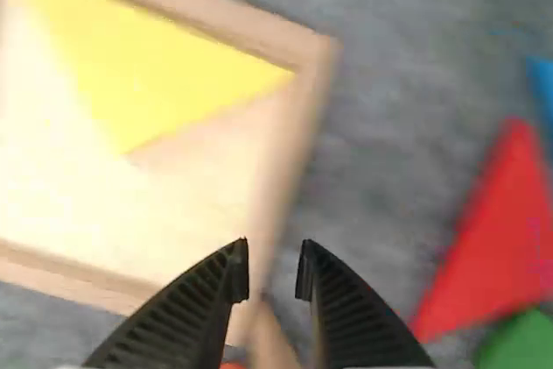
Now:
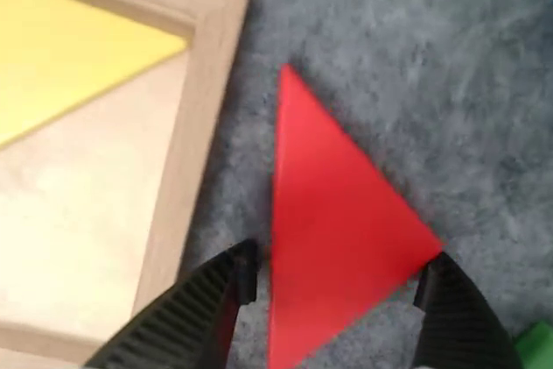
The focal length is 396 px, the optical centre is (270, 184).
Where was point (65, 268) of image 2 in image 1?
[164, 232]
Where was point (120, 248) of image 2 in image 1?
[209, 218]
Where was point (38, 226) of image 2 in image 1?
[151, 198]
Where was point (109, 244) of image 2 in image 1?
[201, 214]
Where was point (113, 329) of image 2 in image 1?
hidden
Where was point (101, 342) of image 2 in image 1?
hidden
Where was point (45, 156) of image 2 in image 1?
[166, 146]
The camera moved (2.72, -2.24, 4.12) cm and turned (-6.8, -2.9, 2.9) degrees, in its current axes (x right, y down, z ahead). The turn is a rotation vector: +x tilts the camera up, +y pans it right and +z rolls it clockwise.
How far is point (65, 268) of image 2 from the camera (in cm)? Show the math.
In image 1: (164, 232)
Lens distortion: small
Without the rotation = (164, 232) rotated by (6.8, 2.9, -2.9) degrees = (187, 189)
Disparity in x = 187 - 65 = 122 px
Pixels from centre = 187 - 270 = -83 px
Depth = (focal length * move right - pixels from centre * move ahead) / disparity = (396 * 2.72 - (-83) * 4.12) / 122 = (1077.12 - (-341.96)) / 122 = 1419.08 / 122 = 11.6 cm
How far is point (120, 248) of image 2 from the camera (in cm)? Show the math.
In image 1: (209, 218)
Lens distortion: small
Without the rotation = (209, 218) rotated by (6.8, 2.9, -2.9) degrees = (230, 173)
Disparity in x = 230 - 120 = 110 px
Pixels from centre = 230 - 270 = -40 px
Depth = (focal length * move right - pixels from centre * move ahead) / disparity = (396 * 2.72 - (-40) * 4.12) / 110 = (1077.12 - (-164.8)) / 110 = 1241.92 / 110 = 11.3 cm
